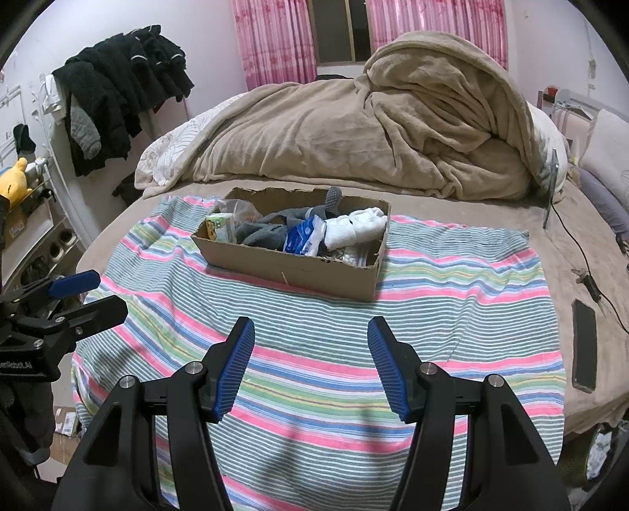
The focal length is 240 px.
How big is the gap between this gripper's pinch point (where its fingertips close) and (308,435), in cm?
14.4

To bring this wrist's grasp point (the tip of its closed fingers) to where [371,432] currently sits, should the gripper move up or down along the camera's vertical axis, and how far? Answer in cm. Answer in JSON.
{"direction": "down", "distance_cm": 11.8}

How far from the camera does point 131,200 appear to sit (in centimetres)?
141.5

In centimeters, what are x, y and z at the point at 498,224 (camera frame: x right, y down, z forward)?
(41.3, -7.4, 41.1)

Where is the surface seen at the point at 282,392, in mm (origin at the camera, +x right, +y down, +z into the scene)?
(-30, 145, 232)

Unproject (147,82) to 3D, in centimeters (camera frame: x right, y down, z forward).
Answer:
(-109.8, -117.7, 102.0)

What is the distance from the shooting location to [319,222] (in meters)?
0.275

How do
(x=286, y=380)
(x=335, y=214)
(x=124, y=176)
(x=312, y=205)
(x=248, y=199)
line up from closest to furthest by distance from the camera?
1. (x=286, y=380)
2. (x=335, y=214)
3. (x=312, y=205)
4. (x=248, y=199)
5. (x=124, y=176)

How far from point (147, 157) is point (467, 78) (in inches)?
40.37

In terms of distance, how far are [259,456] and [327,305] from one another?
0.190 metres

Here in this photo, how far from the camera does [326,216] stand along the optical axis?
0.323 metres

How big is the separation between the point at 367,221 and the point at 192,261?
27.2cm

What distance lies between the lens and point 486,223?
0.413 meters

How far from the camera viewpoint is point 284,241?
27.4cm

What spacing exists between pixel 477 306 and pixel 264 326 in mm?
261

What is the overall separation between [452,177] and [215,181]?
62.9 cm

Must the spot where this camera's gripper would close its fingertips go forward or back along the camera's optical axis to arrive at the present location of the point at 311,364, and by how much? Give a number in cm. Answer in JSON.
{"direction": "forward", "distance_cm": 11.6}

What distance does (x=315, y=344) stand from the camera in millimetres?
253

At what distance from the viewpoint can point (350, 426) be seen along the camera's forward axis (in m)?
0.178

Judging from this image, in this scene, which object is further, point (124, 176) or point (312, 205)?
point (124, 176)

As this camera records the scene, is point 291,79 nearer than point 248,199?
No

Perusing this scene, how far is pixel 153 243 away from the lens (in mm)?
432

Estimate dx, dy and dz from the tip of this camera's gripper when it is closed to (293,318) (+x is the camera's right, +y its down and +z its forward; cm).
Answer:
(-2.2, 3.3, 14.4)

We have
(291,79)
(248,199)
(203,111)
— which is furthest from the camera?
(291,79)

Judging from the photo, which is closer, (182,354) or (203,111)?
(182,354)

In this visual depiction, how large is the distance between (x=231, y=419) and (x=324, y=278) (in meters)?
0.191

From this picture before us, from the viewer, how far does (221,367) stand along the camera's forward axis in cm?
7.7
